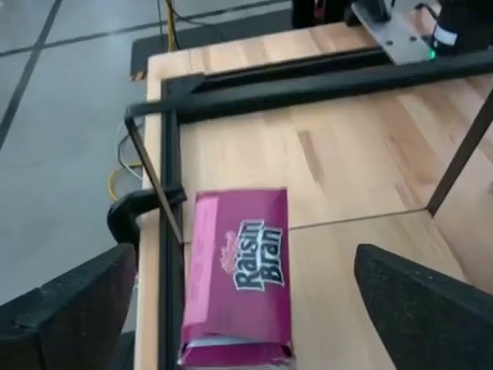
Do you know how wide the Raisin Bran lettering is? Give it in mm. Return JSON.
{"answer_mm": 16}
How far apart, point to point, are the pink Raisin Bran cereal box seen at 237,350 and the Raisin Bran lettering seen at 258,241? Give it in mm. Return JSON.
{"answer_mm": 40}
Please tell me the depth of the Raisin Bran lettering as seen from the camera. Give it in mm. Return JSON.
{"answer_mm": 136}
